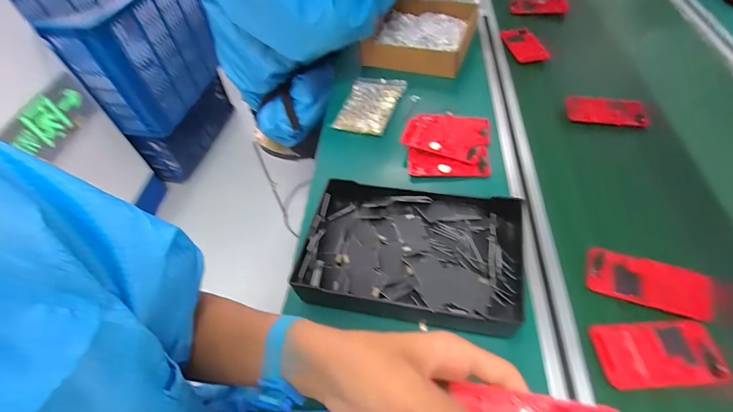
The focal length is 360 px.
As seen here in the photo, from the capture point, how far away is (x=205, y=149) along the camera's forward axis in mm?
1643

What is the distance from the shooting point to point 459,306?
0.364m

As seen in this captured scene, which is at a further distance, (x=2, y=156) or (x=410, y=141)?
(x=410, y=141)

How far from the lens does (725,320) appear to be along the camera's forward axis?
371 millimetres

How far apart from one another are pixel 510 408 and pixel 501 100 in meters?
0.577

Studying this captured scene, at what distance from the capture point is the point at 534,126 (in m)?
0.659

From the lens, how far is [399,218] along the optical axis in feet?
1.461

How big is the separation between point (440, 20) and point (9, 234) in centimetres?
85.0

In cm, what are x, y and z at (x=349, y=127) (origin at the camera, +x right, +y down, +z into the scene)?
(-2.8, -13.7, 62.8)

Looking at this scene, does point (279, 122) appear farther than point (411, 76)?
Yes

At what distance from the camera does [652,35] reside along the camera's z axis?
2.669 feet

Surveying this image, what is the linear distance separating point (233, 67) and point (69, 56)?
0.648 m

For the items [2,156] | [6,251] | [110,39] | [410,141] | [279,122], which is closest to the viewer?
[6,251]

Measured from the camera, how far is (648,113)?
1.833 feet

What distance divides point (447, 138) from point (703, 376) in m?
0.418

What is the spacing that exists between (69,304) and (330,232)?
10.77 inches

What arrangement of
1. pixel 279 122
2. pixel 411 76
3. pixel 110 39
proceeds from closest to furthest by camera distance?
pixel 411 76
pixel 279 122
pixel 110 39

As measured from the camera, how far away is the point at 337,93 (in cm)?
81.6

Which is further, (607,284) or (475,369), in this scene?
(607,284)

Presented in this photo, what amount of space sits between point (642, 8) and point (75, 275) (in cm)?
117.4

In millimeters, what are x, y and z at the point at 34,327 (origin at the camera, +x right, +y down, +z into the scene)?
(-168, 62, 188)

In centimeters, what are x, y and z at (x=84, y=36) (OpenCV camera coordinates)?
(-79.2, -47.6, 106.2)

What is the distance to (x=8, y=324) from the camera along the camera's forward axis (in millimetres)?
182
